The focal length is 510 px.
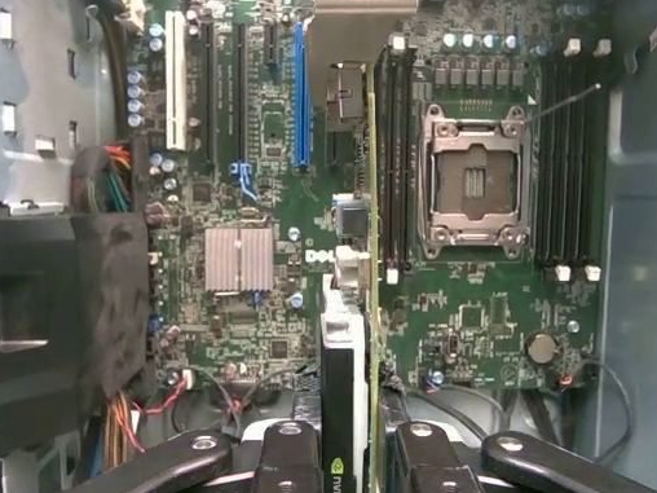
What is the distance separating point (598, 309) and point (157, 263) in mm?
305

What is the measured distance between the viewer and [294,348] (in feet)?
1.151

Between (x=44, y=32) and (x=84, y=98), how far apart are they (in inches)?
1.94

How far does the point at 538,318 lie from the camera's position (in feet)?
1.168

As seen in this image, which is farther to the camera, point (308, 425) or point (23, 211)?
point (23, 211)

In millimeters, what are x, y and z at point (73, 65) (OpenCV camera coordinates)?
(-139, -99, 272)

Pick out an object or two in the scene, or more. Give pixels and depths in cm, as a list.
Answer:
- gpu (345, 357): 12.3 cm
- black housing (14, 306): 20.7 cm

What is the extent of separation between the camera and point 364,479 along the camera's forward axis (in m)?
0.124

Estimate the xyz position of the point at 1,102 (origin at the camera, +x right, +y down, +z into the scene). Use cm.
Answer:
(-13.6, -6.0, 20.8)

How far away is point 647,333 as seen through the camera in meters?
0.307

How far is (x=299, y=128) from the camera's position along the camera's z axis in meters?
0.329

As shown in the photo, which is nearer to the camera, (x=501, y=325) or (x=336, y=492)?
(x=336, y=492)

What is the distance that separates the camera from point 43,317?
216 millimetres

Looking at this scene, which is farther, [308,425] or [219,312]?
[219,312]

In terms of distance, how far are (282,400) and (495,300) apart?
0.164 m

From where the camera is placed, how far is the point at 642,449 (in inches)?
12.30

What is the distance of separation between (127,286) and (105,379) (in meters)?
0.051

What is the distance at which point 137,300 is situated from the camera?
0.301 m
